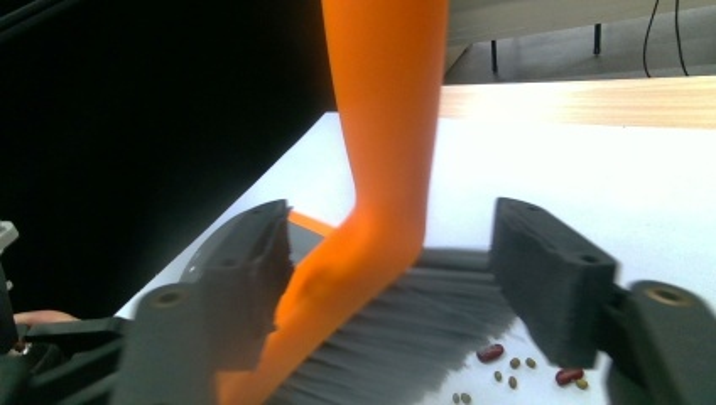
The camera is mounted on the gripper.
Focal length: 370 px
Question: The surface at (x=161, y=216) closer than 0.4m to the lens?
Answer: No.

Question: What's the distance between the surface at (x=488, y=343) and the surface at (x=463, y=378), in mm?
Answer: Just about 27mm.

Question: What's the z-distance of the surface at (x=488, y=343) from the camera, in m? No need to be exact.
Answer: Close to 0.22m.

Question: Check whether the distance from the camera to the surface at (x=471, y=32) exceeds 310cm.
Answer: No.

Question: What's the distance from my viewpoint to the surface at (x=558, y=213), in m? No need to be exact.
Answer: About 0.27m.

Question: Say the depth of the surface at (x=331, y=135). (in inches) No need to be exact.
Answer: Somewhere near 20in.

